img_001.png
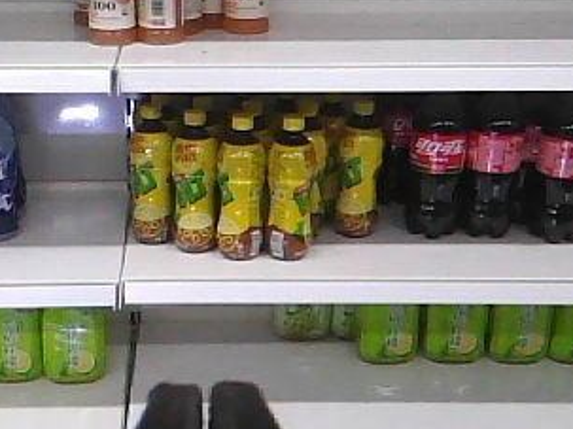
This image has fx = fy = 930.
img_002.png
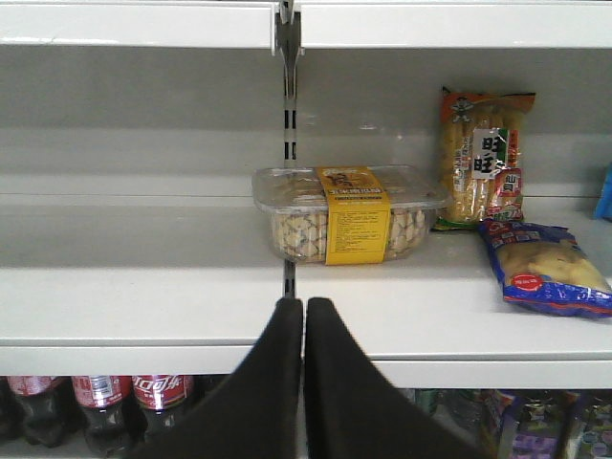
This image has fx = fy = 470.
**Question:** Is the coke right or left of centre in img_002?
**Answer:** left

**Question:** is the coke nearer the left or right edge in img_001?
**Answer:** right

